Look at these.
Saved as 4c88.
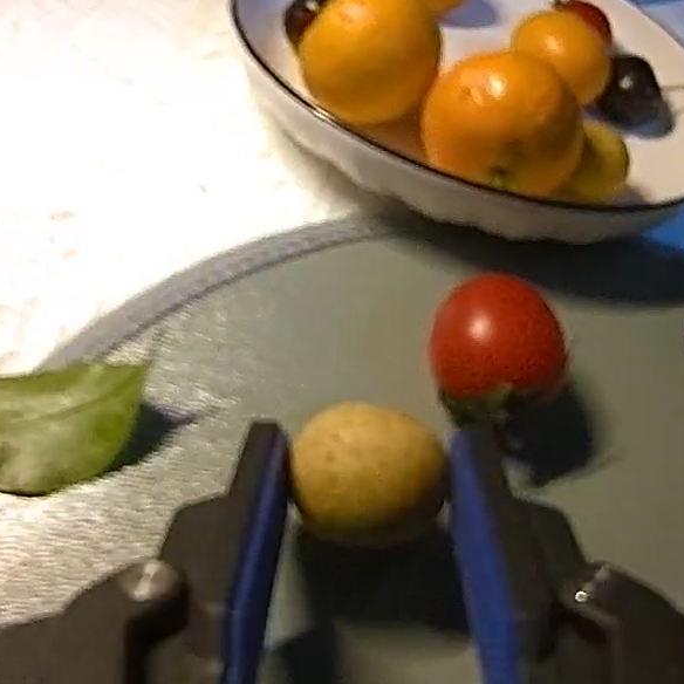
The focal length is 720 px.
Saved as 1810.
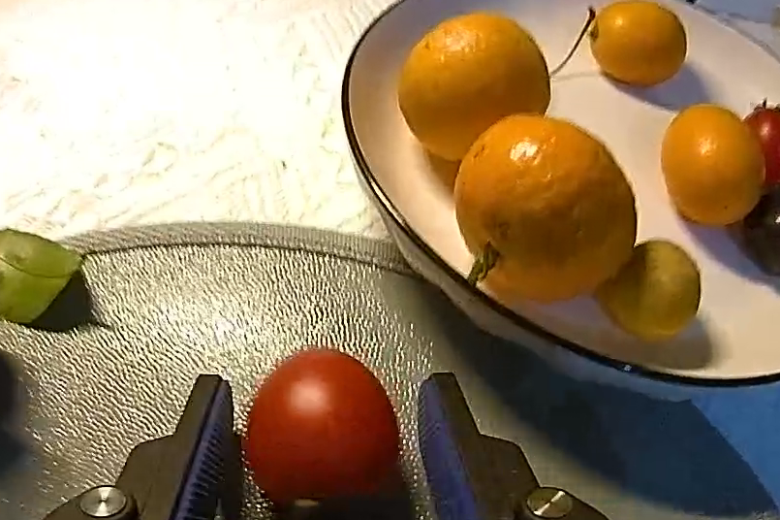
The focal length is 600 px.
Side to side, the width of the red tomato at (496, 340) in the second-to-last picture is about 2.9cm.
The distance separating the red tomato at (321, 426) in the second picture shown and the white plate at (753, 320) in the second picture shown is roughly 12.0cm.
